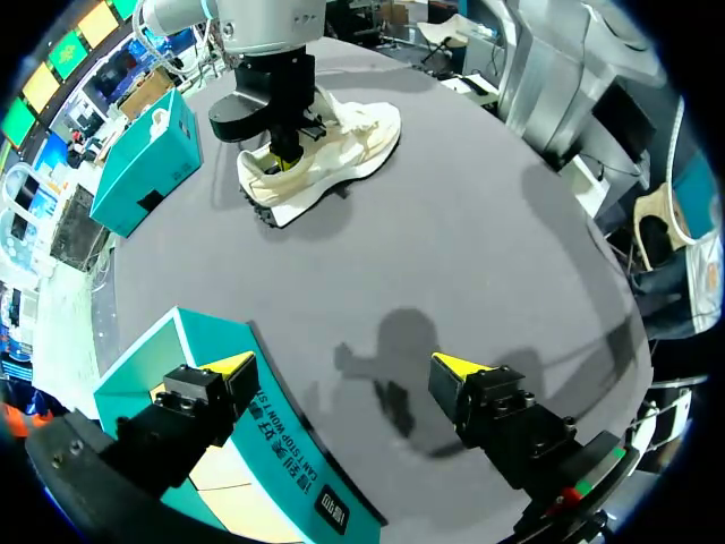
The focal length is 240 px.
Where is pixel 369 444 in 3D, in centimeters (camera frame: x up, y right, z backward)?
(-21.9, 1.9, -24.5)

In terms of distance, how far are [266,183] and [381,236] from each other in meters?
0.17

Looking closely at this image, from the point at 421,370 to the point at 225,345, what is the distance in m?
0.23

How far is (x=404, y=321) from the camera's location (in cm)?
28.9

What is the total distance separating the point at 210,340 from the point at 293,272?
153 millimetres

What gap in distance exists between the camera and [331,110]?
0.27 m

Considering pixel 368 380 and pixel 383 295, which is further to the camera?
pixel 383 295

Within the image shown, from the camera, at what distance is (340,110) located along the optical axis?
0.29 metres

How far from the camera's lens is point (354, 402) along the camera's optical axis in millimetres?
265

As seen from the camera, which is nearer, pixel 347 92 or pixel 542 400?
pixel 542 400

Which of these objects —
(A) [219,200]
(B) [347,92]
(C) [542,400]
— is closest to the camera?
(C) [542,400]

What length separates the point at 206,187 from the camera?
0.41 m

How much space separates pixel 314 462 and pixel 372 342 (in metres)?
0.17

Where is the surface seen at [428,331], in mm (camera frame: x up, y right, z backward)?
(-75, 92, -281)

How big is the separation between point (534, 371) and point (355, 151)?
1.330ft

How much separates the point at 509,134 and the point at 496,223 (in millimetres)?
248

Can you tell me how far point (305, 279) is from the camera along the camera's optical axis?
0.32 m

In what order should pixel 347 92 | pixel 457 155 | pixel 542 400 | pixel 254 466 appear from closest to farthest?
pixel 254 466
pixel 542 400
pixel 457 155
pixel 347 92

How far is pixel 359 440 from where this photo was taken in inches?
9.77

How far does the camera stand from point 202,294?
0.33 meters

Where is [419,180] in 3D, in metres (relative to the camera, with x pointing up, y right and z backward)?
(0.142, 0.102, -0.347)

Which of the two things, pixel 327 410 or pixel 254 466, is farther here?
pixel 327 410

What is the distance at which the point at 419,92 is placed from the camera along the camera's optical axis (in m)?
0.42
